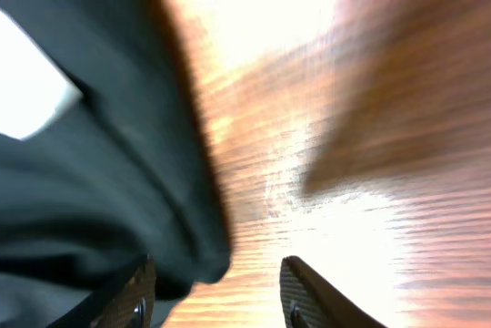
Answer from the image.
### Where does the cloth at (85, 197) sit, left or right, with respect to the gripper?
left

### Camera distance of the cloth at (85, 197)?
approximately 133 millimeters

